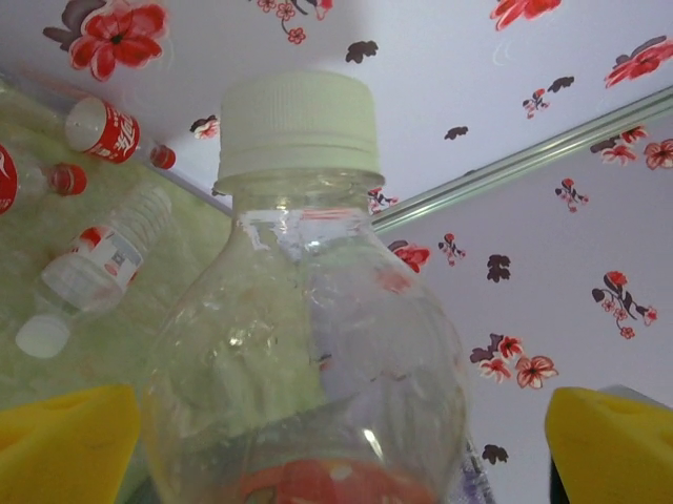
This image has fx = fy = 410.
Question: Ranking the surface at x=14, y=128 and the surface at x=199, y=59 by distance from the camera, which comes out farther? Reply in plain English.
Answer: The surface at x=199, y=59 is the farther one.

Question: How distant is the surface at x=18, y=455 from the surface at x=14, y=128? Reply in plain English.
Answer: The distance is about 46.0 centimeters.

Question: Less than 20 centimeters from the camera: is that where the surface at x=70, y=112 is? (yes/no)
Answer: No

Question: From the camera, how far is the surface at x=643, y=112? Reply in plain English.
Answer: Estimated at 75.0 centimeters.

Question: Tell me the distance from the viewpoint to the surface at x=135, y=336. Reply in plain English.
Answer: Maybe 44.3 centimeters.

